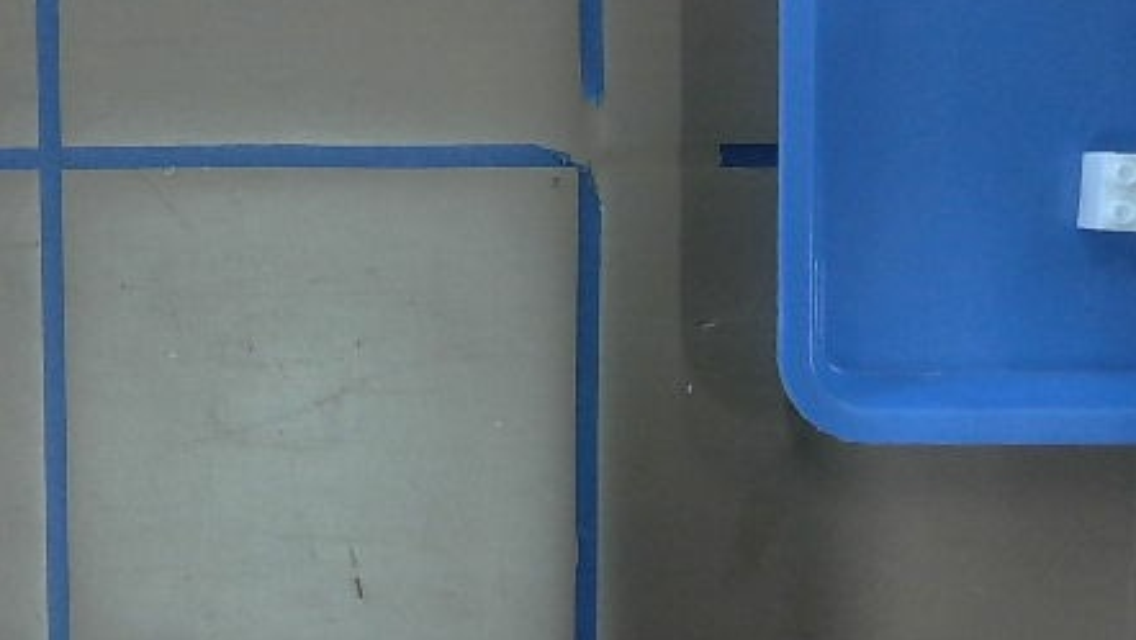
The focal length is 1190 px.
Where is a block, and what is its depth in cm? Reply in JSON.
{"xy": [1129, 188], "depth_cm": 49.1}
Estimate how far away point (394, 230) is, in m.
0.532
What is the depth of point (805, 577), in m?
0.530
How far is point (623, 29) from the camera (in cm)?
52.0
